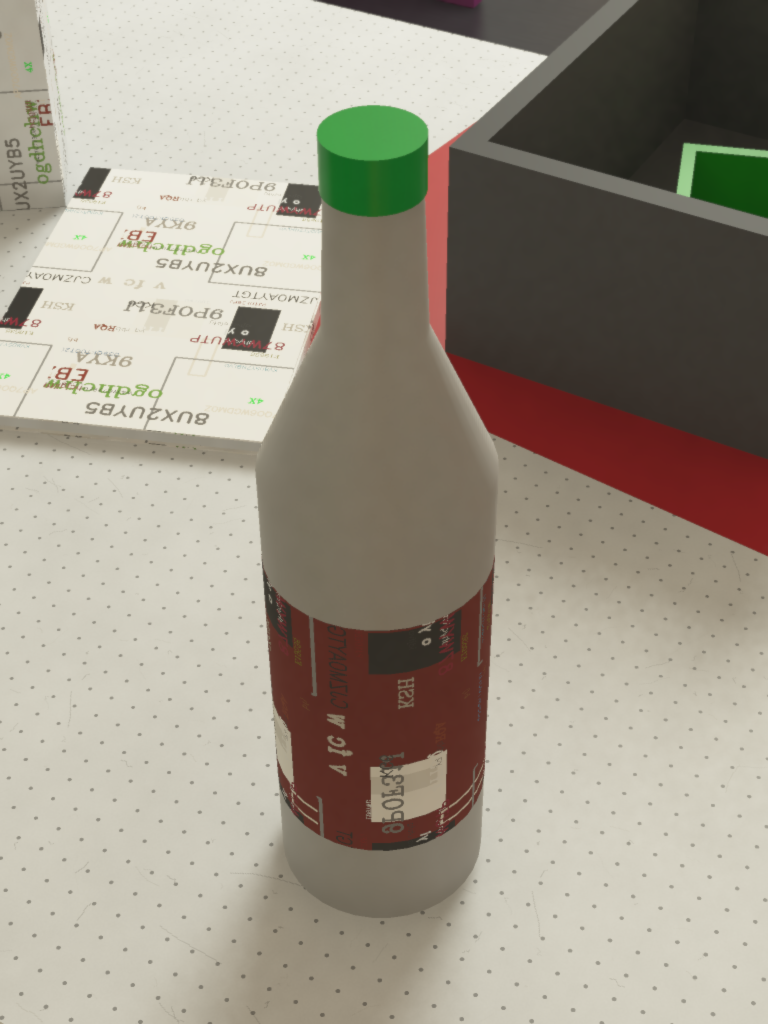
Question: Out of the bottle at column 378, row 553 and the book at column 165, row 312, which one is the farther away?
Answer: Comparing how far the bottle at column 378, row 553 and the book at column 165, row 312 are from the camera, the farther is the book.

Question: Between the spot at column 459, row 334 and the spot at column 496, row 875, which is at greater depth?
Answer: Of the pair the spot at column 459, row 334 and the spot at column 496, row 875, the one farther out is the spot at column 459, row 334.

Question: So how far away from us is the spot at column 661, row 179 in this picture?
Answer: The distance between the lens and the spot at column 661, row 179 is 101.3 cm.

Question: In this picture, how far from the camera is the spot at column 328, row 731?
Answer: The spot at column 328, row 731 lies at roughly 56.5 cm from the camera.

